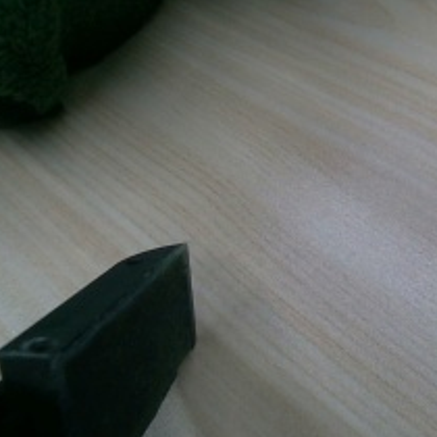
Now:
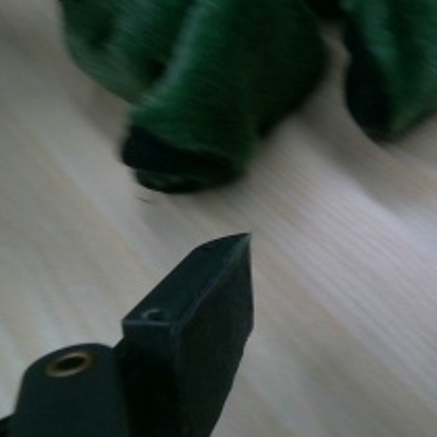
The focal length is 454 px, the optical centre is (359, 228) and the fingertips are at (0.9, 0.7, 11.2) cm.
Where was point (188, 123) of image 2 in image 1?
out of view
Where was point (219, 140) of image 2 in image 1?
[20, 85]
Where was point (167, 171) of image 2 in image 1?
out of view
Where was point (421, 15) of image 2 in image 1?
out of view
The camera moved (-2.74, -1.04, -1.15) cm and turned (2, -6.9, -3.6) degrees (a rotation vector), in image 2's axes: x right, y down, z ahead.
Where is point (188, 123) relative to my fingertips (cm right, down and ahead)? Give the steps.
Same point in image 1: out of view, so can't triangulate
Depth ≈ 12.5 cm
Right of the camera = (x - centre x) * depth / focal length = (188 - 359) * 12.5 / 454 = -4.7 cm
Down from the camera = (y - centre y) * depth / focal length = (123 - 228) * 12.5 / 454 = -2.9 cm
Offset = (right, down, depth) - fingertips = (-4.7, -2.9, 12.5) - (0.9, 0.7, 11.2) = (-5.6, -3.6, 1.3) cm
Is that point where the fingertips would close? no
